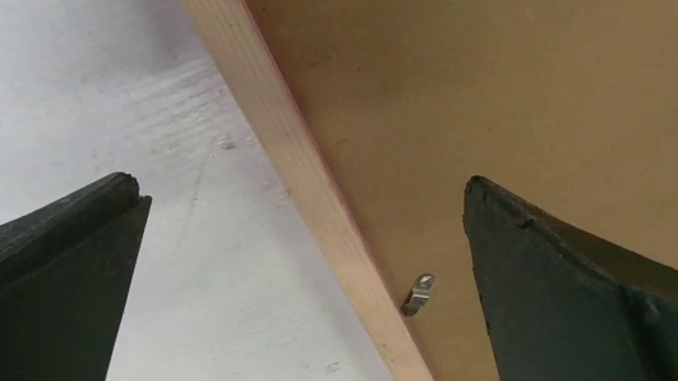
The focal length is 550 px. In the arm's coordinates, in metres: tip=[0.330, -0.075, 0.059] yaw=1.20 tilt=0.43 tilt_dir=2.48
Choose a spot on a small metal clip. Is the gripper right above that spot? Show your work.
Small metal clip: pixel (421, 289)
Spot straight below the gripper: (288, 111)
Error right in the picture ≈ 0.057 m
Error up in the picture ≈ -0.094 m
Picture right, in the arm's axes = (cos(yaw), sin(yaw)) = (cos(1.20), sin(1.20)) = (0.362, 0.932)
Picture up, in the arm's axes = (-sin(yaw), cos(yaw)) = (-0.932, 0.362)
Move = error right × picture right + error up × picture up = 0.057 × (0.362, 0.932) + (-0.094) × (-0.932, 0.362) = (0.108, 0.019) m
Goal = tip + move = (0.330, -0.075) + (0.108, 0.019) = (0.438, -0.056) m
Length of the move = √(0.108² + 0.019²) = 0.110 m
Lined up (within 0.02 m)? 0.110 ≥ 0.02, so no
